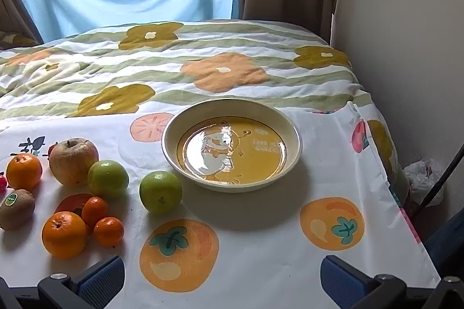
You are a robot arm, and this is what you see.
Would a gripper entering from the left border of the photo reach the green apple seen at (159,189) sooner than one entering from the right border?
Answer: yes
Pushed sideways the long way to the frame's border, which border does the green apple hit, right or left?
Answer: right
